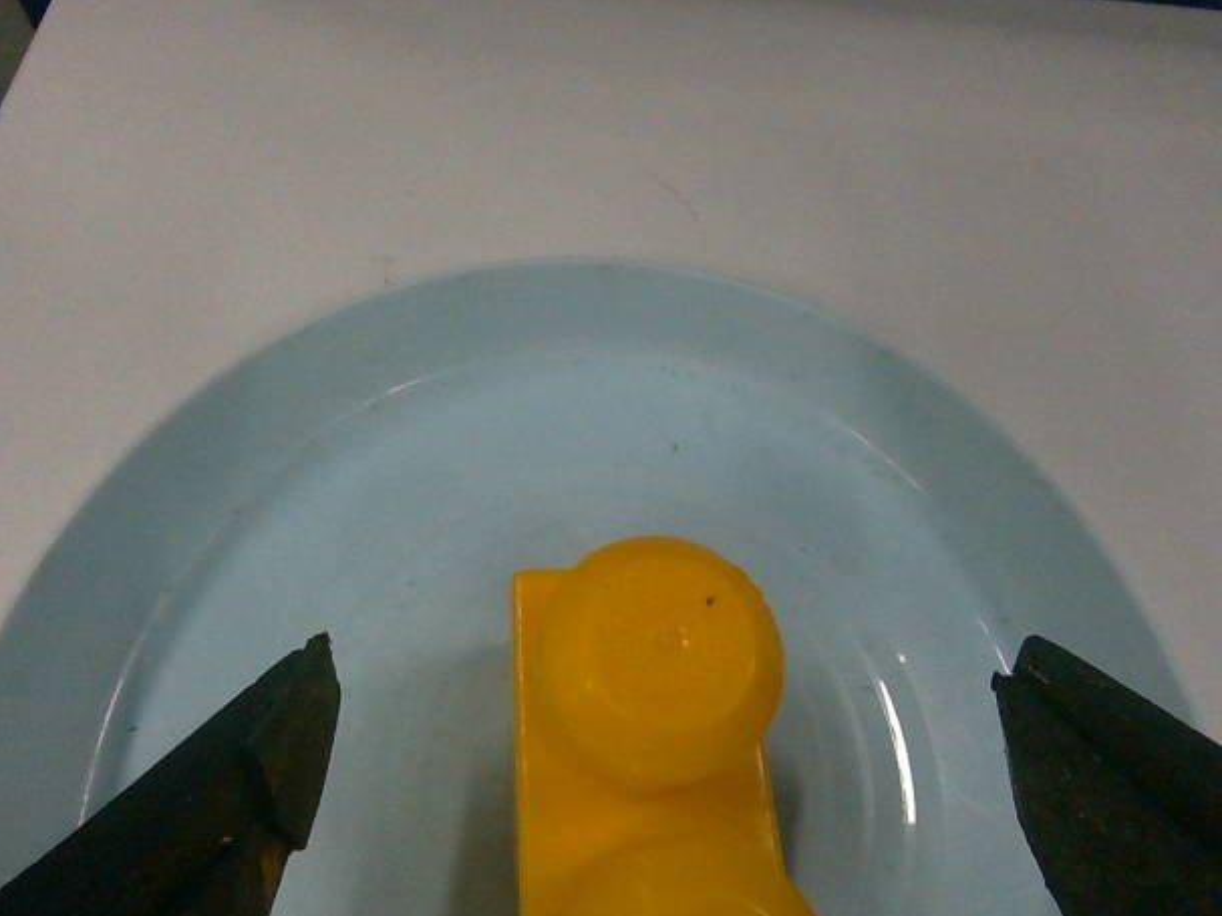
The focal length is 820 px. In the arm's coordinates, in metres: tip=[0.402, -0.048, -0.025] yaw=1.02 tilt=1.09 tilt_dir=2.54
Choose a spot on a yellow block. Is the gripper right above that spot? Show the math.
Yellow block: at (649, 800)
Where the gripper would land: (663, 684)
Error right in the image ~ -0.004 m
Error up in the image ~ -0.015 m
Image right, in the arm's axes = (cos(yaw), sin(yaw)) = (cos(1.02), sin(1.02)) = (0.523, 0.852)
Image up, in the arm's axes = (-sin(yaw), cos(yaw)) = (-0.852, 0.523)
Move = error right * image right + error up * image up = -0.004 * (0.523, 0.852) + (-0.015) * (-0.852, 0.523) = (0.011, -0.011) m
Target = tip + move = (0.402, -0.048) + (0.011, -0.011) = (0.413, -0.059) m
Length of the move = sqrt(0.011**2 + (-0.011)**2) = 0.016 m
Lined up (within 0.02 m)? 0.016 < 0.02, so yes
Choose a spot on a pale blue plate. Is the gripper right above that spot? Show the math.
Pale blue plate: at (538, 397)
Where the gripper would land: (663, 684)
Error right in the image ~ -0.015 m
Error up in the image ~ 0.067 m
Image right, in the arm's axes = (cos(yaw), sin(yaw)) = (cos(1.02), sin(1.02)) = (0.523, 0.852)
Image up, in the arm's axes = (-sin(yaw), cos(yaw)) = (-0.852, 0.523)
Move = error right * image right + error up * image up = -0.015 * (0.523, 0.852) + 0.067 * (-0.852, 0.523) = (-0.065, 0.022) m
Target = tip + move = (0.402, -0.048) + (-0.065, 0.022) = (0.337, -0.026) m
Length of the move = sqrt((-0.065)**2 + 0.022**2) = 0.069 m
Lined up (within 0.02 m)? 0.069 >= 0.02, so no
